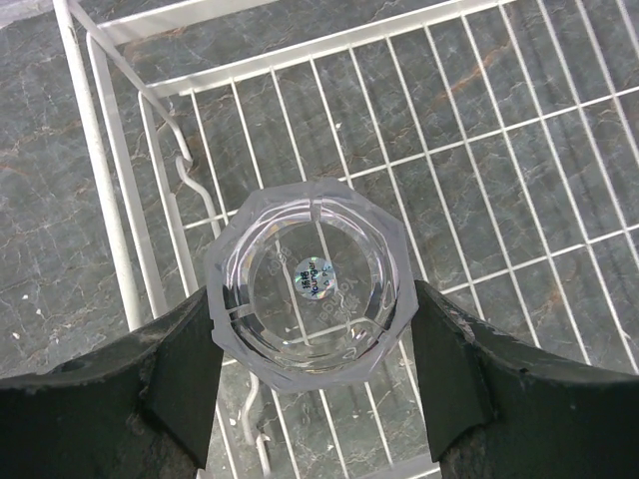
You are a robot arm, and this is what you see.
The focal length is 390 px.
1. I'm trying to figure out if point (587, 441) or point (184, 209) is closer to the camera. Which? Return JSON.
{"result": "point (587, 441)"}
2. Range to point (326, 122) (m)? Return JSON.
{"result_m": 0.289}
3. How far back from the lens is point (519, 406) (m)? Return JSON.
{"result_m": 0.062}
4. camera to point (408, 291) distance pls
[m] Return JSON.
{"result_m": 0.124}
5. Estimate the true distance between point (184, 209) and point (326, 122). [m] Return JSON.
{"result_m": 0.122}
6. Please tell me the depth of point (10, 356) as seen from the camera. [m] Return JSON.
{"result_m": 0.264}
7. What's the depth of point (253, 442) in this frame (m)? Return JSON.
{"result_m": 0.262}
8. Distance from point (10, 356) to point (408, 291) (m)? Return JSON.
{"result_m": 0.287}
